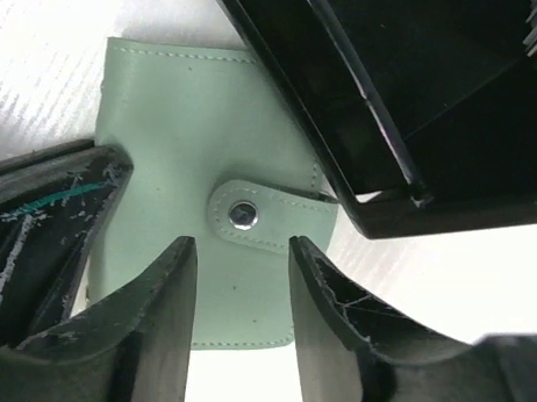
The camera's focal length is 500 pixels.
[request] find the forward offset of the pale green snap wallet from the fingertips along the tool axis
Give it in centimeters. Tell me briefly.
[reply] The pale green snap wallet is 2.3 centimetres ahead.
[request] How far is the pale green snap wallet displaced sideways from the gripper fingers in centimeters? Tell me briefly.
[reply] Just about 0.6 centimetres to the left.
